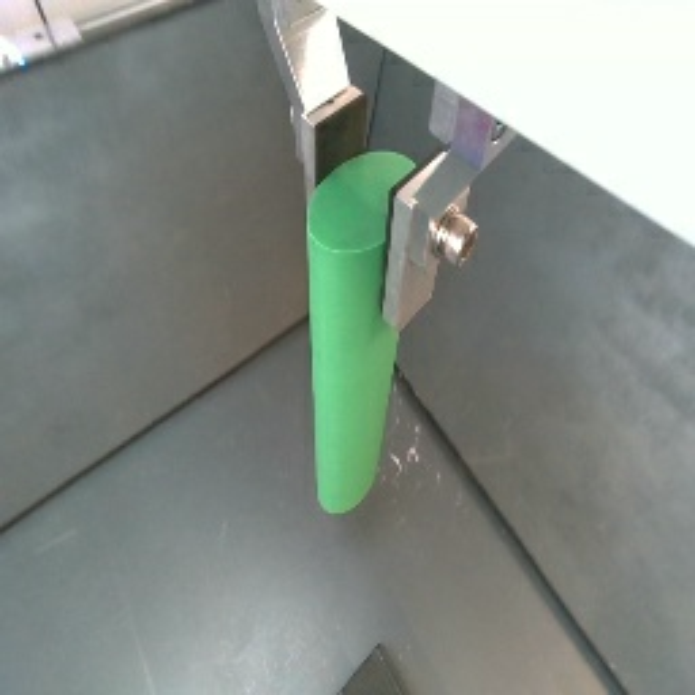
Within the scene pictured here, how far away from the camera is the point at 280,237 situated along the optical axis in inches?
14.98

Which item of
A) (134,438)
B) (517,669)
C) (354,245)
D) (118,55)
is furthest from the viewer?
(134,438)

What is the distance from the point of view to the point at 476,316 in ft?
1.106

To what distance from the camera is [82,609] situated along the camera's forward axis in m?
0.297

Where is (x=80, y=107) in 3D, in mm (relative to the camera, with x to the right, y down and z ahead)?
(-186, -131, 302)

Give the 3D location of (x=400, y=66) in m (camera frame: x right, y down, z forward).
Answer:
(0.052, -0.180, 0.357)

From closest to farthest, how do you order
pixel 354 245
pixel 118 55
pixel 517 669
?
pixel 354 245 → pixel 517 669 → pixel 118 55

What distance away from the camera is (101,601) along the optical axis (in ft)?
0.981

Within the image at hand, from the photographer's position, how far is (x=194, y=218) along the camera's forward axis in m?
0.346

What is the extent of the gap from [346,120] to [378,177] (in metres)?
0.017

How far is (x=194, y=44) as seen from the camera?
329 mm

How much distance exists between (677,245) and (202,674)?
14.57 inches

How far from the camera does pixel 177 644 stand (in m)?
0.288

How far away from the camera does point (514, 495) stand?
0.314 meters

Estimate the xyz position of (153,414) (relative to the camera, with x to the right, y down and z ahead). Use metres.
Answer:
(-0.154, 0.039, 0.350)

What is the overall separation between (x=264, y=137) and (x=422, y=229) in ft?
0.947

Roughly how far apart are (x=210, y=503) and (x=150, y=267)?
0.484 feet

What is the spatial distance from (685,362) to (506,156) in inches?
6.33

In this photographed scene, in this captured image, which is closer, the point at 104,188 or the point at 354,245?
the point at 354,245

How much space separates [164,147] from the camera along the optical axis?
1.081 ft

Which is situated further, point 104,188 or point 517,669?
point 104,188

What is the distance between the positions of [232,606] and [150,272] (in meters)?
0.200

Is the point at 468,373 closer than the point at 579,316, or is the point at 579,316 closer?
the point at 579,316
